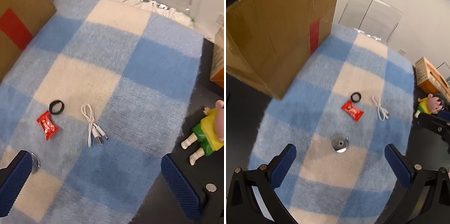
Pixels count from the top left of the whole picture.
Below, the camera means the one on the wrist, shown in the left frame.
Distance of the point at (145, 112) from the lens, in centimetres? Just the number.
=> 25.7
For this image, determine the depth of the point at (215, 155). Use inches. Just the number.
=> 9.4
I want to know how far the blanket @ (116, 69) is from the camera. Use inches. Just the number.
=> 10.9
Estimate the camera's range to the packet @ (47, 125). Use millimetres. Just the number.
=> 244
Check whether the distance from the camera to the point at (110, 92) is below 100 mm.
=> nope
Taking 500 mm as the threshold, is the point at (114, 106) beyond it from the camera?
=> nope
